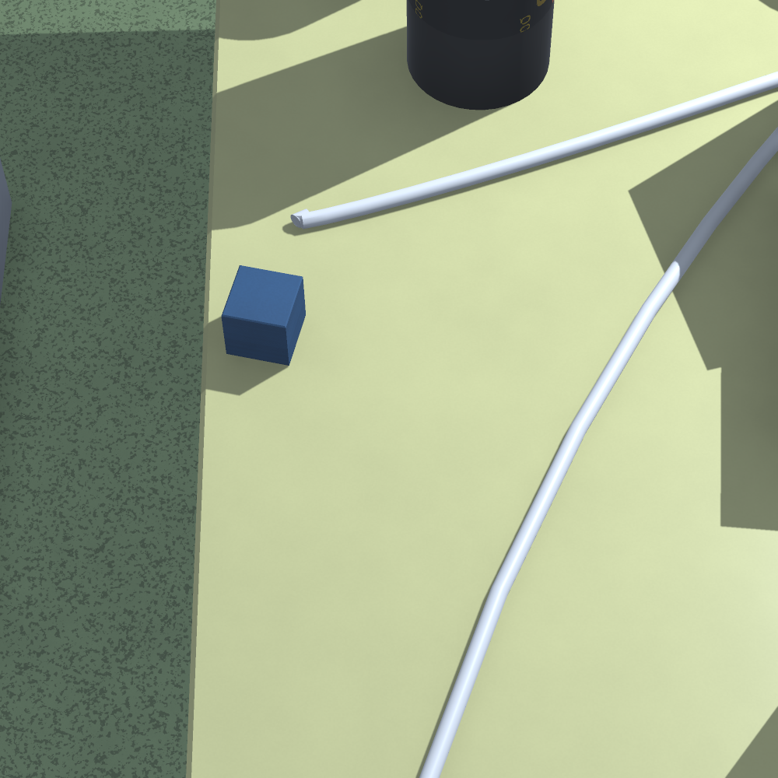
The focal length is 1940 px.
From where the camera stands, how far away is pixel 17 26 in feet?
6.162

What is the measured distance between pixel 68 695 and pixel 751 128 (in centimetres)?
85.4

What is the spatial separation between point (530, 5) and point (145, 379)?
3.043 ft

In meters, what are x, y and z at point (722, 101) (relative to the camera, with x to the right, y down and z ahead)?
(0.136, -0.118, 0.792)

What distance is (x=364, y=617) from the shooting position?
663mm

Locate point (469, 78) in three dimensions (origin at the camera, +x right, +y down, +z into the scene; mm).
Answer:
(33, -126, 782)

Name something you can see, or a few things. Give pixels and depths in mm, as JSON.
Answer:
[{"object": "cube", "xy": [264, 315], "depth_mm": 707}]

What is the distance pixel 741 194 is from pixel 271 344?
199mm

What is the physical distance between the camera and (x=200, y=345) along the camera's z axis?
1.656 m

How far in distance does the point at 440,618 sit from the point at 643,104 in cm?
25.4

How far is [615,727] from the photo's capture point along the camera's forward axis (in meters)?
0.638

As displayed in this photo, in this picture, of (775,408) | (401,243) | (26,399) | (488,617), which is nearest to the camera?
(488,617)

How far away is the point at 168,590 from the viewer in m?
1.520

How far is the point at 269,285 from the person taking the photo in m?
0.715

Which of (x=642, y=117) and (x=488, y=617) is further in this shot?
(x=642, y=117)

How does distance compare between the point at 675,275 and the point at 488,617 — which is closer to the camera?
the point at 488,617

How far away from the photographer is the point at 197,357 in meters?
1.649

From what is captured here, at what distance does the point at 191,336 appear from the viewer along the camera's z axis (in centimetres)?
166.2
